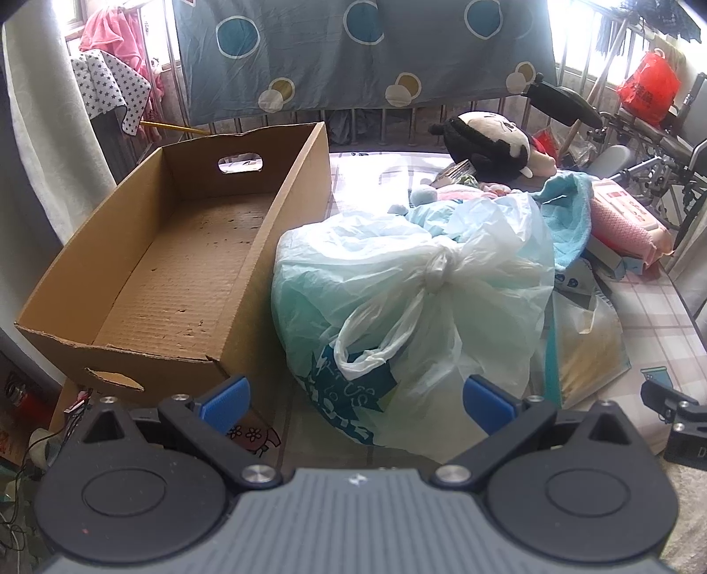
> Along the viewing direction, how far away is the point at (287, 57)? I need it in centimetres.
113.9
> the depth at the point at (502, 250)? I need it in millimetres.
179
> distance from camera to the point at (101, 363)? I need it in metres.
0.198
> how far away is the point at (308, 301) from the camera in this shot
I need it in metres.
0.198
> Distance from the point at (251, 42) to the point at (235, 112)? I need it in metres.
0.375
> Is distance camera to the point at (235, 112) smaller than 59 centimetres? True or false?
False.
